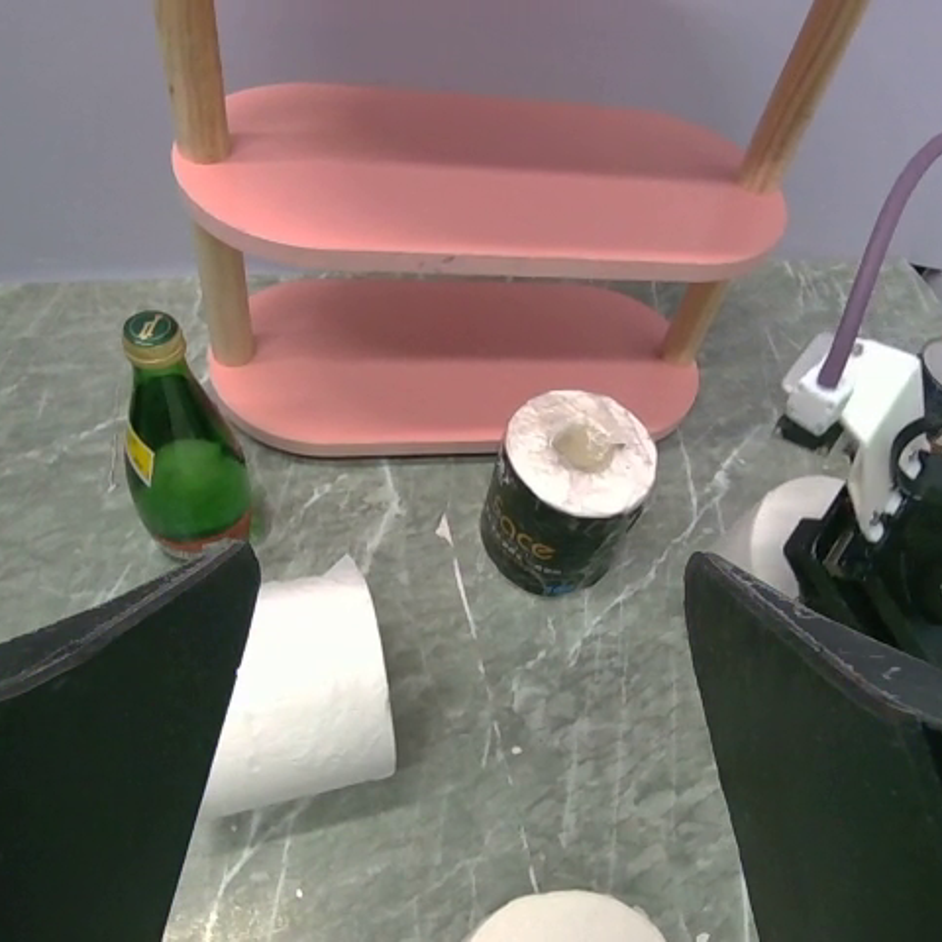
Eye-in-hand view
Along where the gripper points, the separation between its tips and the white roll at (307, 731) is 5 cm.
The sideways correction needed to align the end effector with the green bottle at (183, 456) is 17 cm to the left.
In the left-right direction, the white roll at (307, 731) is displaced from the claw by 8 cm to the left.
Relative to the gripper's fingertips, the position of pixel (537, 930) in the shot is lower.
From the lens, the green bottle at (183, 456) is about 42 cm away.
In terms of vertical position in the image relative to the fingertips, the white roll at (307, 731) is further down.
